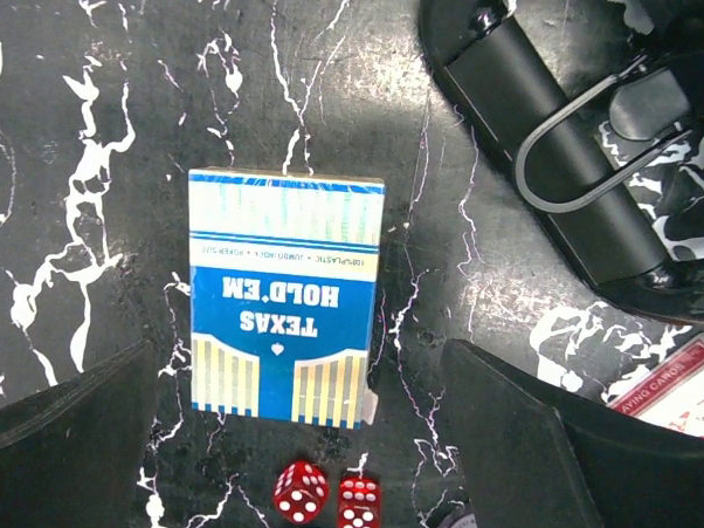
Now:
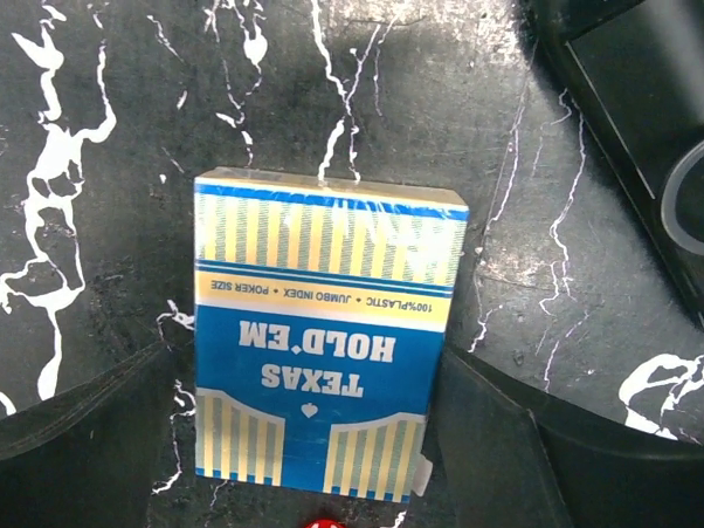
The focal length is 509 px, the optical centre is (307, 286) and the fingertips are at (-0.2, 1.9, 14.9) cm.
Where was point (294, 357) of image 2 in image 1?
[263, 305]
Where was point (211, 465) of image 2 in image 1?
[203, 399]
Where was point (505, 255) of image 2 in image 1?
[427, 229]
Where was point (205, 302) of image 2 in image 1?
[197, 263]
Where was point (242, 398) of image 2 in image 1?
[226, 341]
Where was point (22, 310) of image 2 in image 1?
[61, 284]
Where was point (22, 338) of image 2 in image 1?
[60, 308]
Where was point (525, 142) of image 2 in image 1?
[433, 141]
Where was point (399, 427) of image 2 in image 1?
[347, 362]
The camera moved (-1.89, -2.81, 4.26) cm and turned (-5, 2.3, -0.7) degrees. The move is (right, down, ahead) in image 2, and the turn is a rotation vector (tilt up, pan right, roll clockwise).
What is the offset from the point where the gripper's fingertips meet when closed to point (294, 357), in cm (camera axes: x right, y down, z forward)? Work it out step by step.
Match in image 1: (263, 305)
Lens distortion: small
Corrected for the turn = (263, 305) rotated by (5, -2.3, 0.7) degrees = (242, 260)
Disparity in y = 260 - 357 = -97 px
Pixels from centre = 260 - 286 = -26 px
Depth = (focal length × move down - pixels from centre × move ahead) / disparity = (509 × (-2.81) - (-26) × 4.26) / (-97) = (-1430.29 - (-110.76)) / (-97) = -1319.53 / (-97) = 13.6 cm
Right of the camera = (x - centre x) × depth / focal length = (294 - 307) × 13.6 / 509 = -0.3 cm
Down from the camera = (y - centre y) × depth / focal length = (357 - 286) × 13.6 / 509 = 1.9 cm
From the fingertips = (right, down, depth) - fingertips = (-0.3, 1.9, 13.6) - (-0.2, 1.9, 14.9) = (-0.1, 0.0, -1.3) cm
Between the fingers? maybe
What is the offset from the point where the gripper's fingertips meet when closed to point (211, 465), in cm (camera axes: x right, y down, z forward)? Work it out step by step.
Match in image 1: (203, 399)
Lens distortion: small
Corrected for the turn = (203, 399) rotated by (5, -2.3, 0.7) degrees = (182, 353)
Disparity in y = 353 - 465 = -112 px
Pixels from centre = 353 - 286 = 67 px
Depth = (focal length × move down - pixels from centre × move ahead) / disparity = (509 × (-2.81) - 67 × 4.26) / (-112) = (-1430.29 - 285.42) / (-112) = -1715.71 / (-112) = 15.3 cm
Right of the camera = (x - centre x) × depth / focal length = (211 - 307) × 15.3 / 509 = -2.9 cm
Down from the camera = (y - centre y) × depth / focal length = (465 - 286) × 15.3 / 509 = 5.4 cm
From the fingertips = (right, down, depth) - fingertips = (-2.9, 5.4, 15.3) - (-0.2, 1.9, 14.9) = (-2.7, 3.5, 0.4) cm
Between the fingers? no
